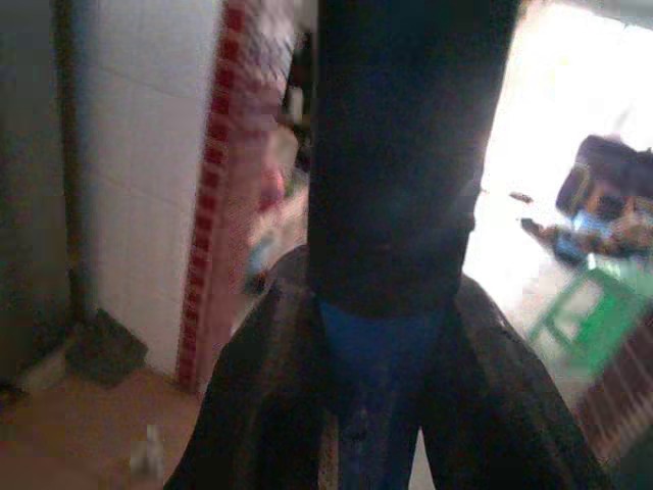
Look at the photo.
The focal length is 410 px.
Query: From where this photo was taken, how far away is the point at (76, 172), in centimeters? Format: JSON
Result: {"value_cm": 94.1}
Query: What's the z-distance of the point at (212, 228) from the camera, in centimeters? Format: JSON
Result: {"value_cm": 89.8}
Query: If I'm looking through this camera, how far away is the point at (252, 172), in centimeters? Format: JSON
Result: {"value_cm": 90.5}
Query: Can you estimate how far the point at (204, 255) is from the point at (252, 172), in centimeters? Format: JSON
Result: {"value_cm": 21.3}
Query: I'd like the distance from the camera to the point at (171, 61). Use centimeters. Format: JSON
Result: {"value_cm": 82.7}
